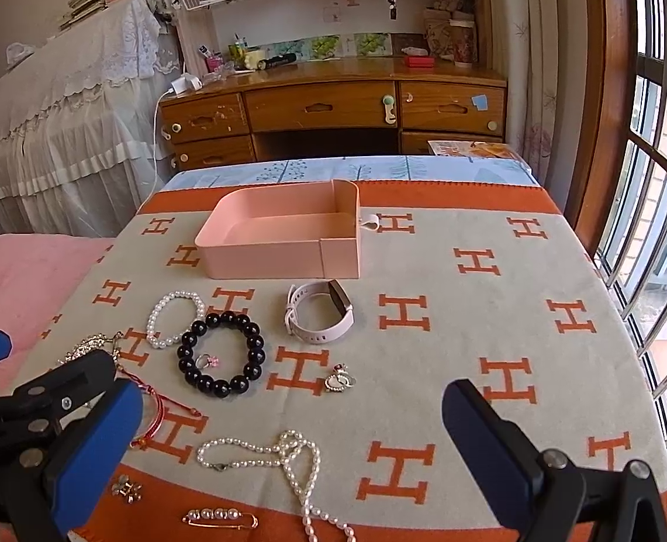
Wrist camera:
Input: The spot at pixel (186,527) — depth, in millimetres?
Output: Its depth is about 184mm.
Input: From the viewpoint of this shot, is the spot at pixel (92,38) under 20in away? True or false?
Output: False.
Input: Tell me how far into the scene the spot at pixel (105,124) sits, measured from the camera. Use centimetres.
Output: I'd say 107.1cm.
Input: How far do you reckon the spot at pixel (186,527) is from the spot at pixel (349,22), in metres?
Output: I'd say 1.655m.
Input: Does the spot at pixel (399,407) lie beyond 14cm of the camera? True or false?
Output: True.
